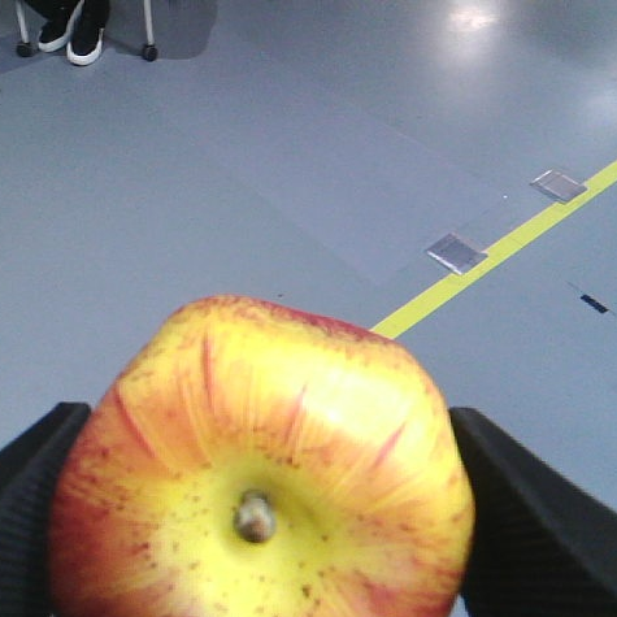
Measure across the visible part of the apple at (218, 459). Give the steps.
Real size ~ 6.3 cm
Edges: (66, 459), (459, 459)
Size in the image = 459 - 66 = 393 px
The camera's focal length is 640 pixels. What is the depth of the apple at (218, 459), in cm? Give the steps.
Depth = focal length * real size / size in the image = 640 * 6.3 / 393 = 10.3 cm
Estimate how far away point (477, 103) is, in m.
2.171
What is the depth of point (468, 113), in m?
2.127
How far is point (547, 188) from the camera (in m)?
1.858
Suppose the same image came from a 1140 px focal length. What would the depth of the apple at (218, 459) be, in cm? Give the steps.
Depth = focal length * real size / size in the image = 1140 * 6.3 / 393 = 18.3 cm
